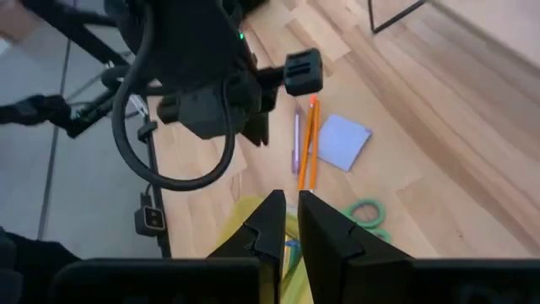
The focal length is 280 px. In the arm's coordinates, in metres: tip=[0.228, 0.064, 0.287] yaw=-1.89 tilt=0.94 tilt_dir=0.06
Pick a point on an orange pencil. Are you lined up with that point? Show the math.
Orange pencil: pixel (317, 104)
Spot straight below the gripper: (381, 269)
Gap right in the picture ~ -0.056 m
Gap up in the picture ~ 0.269 m
Picture right, in the arm's axes = (cos(yaw), sin(yaw)) = (cos(-1.89), sin(-1.89)) = (-0.314, -0.949)
Picture up, in the arm's axes = (-sin(yaw), cos(yaw)) = (0.949, -0.314)
Move = gap right * picture right + gap up * picture up = -0.056 * (-0.314, -0.949) + 0.269 * (0.949, -0.314) = (0.273, -0.031) m
Target = tip + move = (0.228, 0.064) + (0.273, -0.031) = (0.501, 0.033) m
Length of the move = sqrt(0.273**2 + (-0.031)**2) = 0.275 m
Lined up (within 0.02 m)? 0.275 >= 0.02, so no
